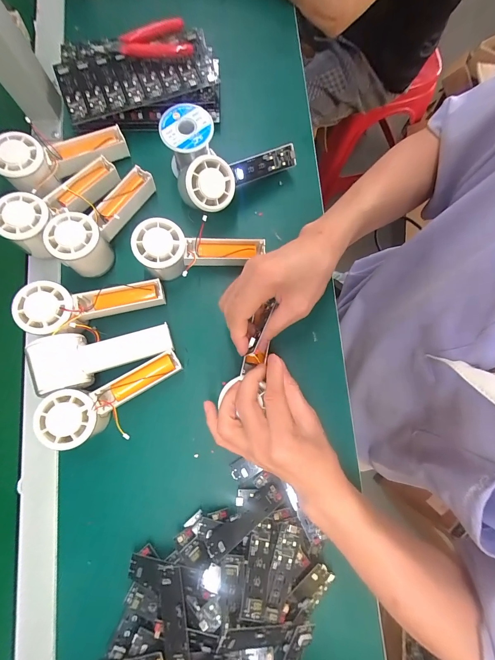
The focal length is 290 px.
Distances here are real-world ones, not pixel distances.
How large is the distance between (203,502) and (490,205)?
0.404 meters

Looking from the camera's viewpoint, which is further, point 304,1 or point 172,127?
point 304,1

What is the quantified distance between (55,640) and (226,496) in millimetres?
227

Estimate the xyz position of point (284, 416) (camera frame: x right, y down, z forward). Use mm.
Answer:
(33, 75, 254)

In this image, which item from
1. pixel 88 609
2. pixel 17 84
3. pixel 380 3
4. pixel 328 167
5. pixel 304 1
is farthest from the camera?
pixel 328 167

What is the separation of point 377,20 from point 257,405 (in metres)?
0.677

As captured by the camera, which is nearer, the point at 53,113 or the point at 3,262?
the point at 53,113

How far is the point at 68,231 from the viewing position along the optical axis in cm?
32.1

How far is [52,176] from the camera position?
366mm

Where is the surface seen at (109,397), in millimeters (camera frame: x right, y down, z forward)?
(-148, 73, 313)

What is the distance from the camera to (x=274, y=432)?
0.824ft

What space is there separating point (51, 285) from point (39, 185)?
0.152 metres

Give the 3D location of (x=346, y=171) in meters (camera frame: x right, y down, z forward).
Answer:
(0.359, -0.574, 1.055)

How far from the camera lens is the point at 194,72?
15.24 inches

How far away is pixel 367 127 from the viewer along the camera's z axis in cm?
86.8

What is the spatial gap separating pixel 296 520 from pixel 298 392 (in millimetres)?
141

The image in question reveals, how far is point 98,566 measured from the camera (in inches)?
12.51

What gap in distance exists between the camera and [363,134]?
89.1 centimetres

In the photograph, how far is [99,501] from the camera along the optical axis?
1.088ft

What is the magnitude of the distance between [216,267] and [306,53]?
94.8 cm

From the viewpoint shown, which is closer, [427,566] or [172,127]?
[427,566]

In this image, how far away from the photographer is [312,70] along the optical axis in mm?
686

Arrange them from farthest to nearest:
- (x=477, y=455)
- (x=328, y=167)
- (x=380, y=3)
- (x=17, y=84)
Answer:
(x=328, y=167), (x=380, y=3), (x=17, y=84), (x=477, y=455)
